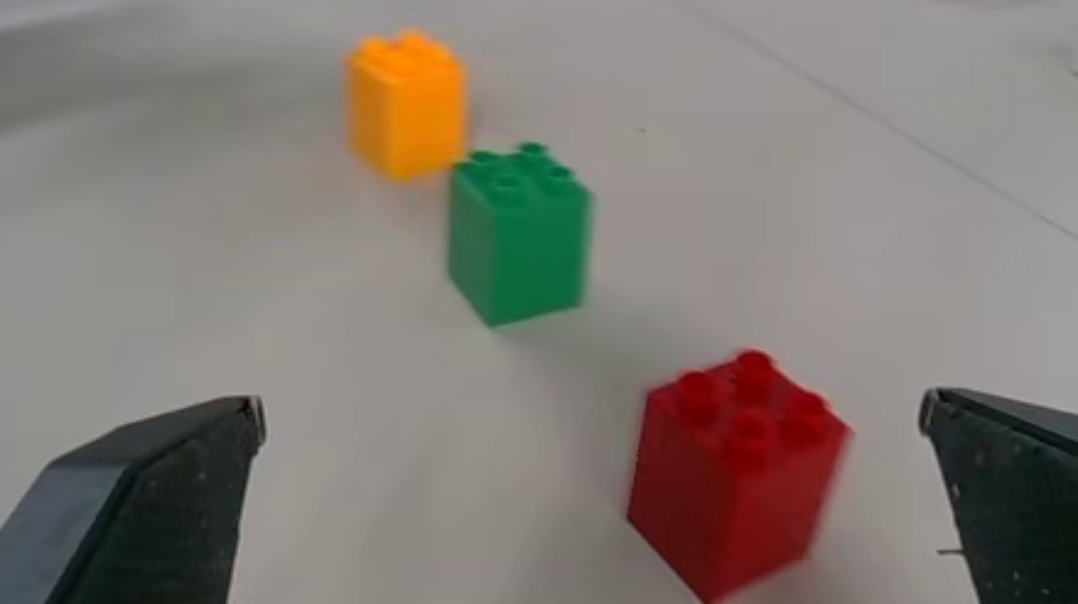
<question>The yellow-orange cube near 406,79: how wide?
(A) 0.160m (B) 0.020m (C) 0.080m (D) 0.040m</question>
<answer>(D) 0.040m</answer>
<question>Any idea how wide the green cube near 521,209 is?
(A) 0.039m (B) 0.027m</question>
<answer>(A) 0.039m</answer>
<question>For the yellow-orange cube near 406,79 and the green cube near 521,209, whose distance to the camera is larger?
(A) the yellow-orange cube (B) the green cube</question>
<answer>(A) the yellow-orange cube</answer>
